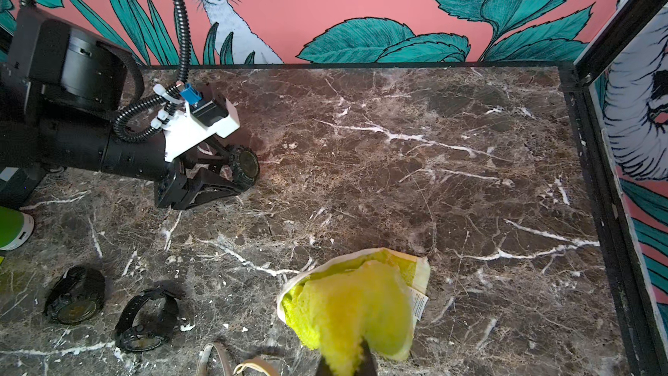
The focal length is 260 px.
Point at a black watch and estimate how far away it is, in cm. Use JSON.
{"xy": [76, 298], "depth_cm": 35.7}
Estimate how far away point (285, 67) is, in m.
0.537
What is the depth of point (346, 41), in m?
0.507
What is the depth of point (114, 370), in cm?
35.7
